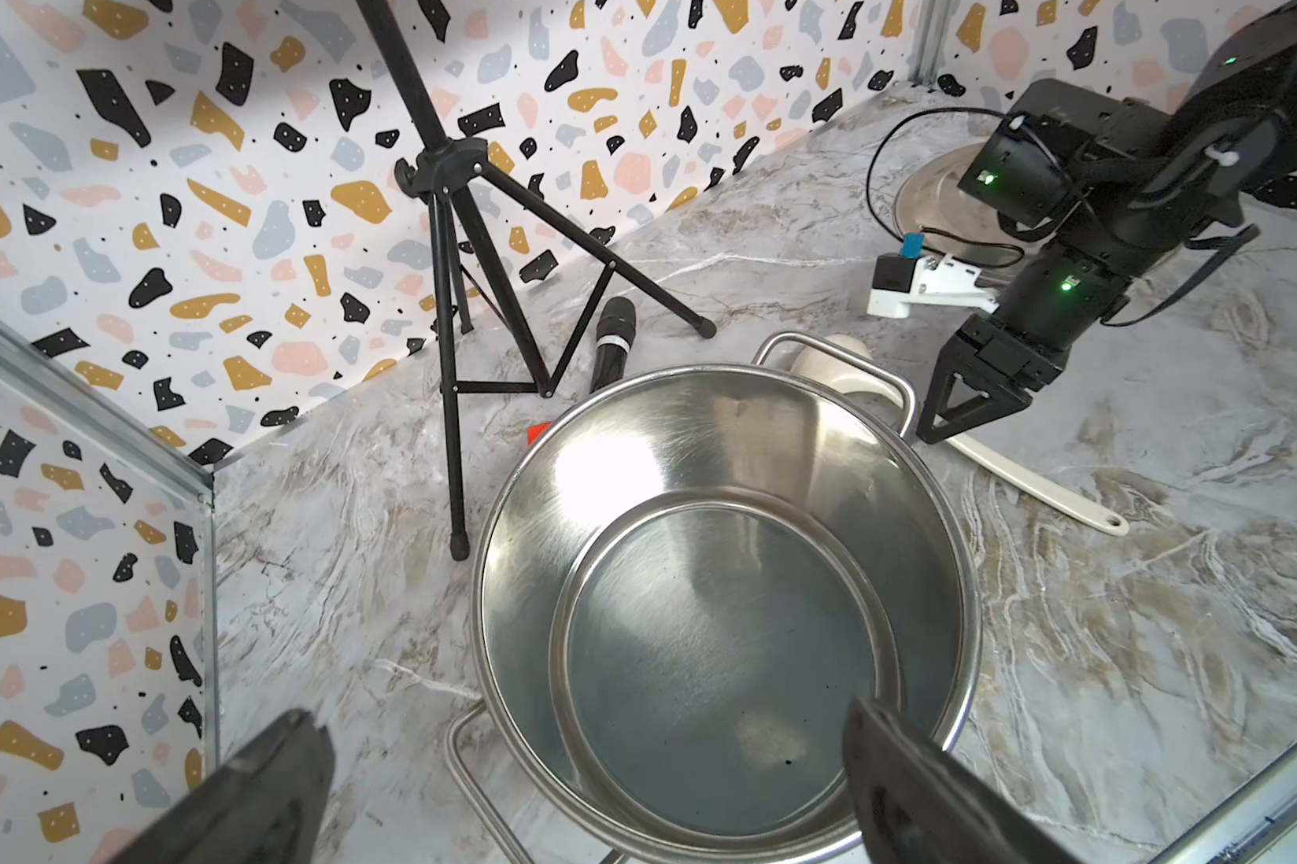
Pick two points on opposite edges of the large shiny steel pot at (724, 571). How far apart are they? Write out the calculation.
Real size: about 25.2 cm
Edge pixels: (484, 695), (963, 546)
Size in the image = sqrt((963 - 484)^2 + (695 - 546)^2) = 502 px
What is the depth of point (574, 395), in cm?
59.9
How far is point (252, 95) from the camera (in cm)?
49.3
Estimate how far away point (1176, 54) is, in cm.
58.3
